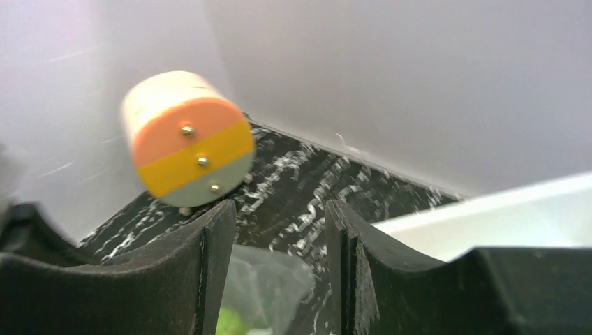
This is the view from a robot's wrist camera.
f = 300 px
How far away does the spot at pixel column 391, row 37 sit from the point where this was shot, in inches? A rough figure will do. Write numbers in words.
=> twenty inches
Could you work out the distance between the spot at pixel column 560, row 286 and the spot at pixel column 253, row 88, in inches? A rough figure will do. Write numbers in words.
=> thirty-three inches
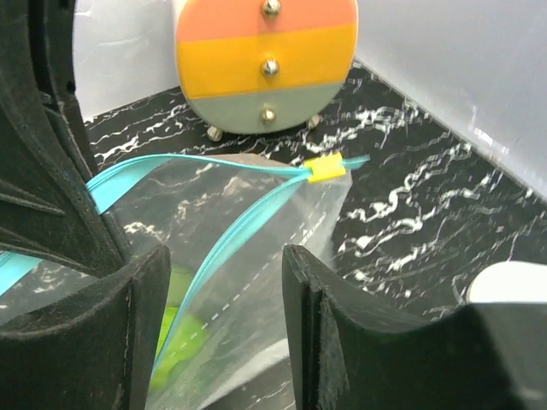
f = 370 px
How far away does the spot at pixel column 455, row 264 sit from the point where this was shot, in inches? A rough figure will do. Write numbers in words.
=> eighteen inches
Could you work out the distance between the spot at pixel column 455, row 264 and the spot at pixel column 61, row 178, in inches? A rough figure will do. Write numbers in words.
=> eighteen inches
